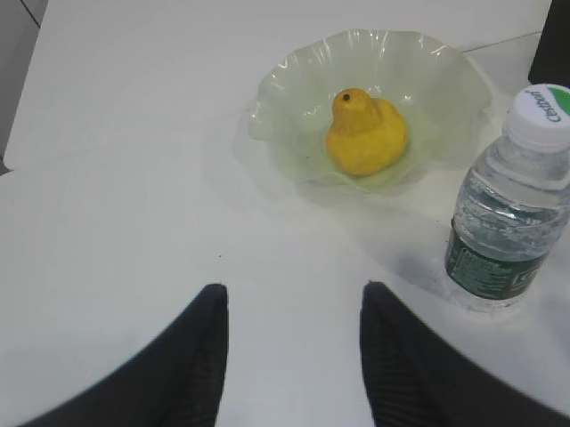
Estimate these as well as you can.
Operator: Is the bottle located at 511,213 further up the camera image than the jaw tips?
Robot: Yes.
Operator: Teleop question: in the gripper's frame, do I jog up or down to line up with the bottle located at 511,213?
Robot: Down.
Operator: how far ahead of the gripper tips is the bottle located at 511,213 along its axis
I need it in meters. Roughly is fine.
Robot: 0.12 m.
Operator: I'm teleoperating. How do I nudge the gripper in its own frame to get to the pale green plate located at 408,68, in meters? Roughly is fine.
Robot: 0.12 m right, 0.03 m up, 0.38 m forward.
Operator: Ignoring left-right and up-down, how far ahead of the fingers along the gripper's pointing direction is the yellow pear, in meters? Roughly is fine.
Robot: 0.28 m.
